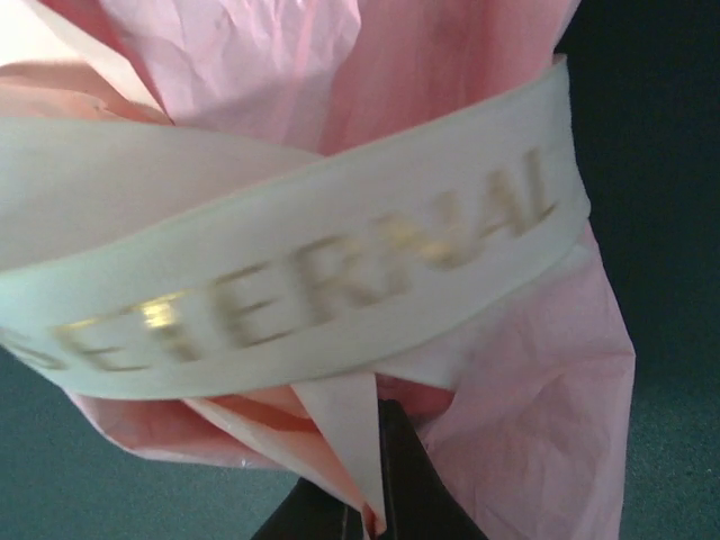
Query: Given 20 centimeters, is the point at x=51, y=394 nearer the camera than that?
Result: yes
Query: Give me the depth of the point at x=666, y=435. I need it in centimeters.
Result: 10.2 centimeters.
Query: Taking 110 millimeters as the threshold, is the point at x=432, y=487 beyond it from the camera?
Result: no
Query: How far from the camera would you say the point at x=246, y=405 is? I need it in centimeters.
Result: 8.2 centimeters.
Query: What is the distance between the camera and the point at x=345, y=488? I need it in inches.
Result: Approximately 2.5 inches.
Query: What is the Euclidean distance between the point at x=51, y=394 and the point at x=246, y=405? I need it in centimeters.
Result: I'd say 11.3 centimeters.
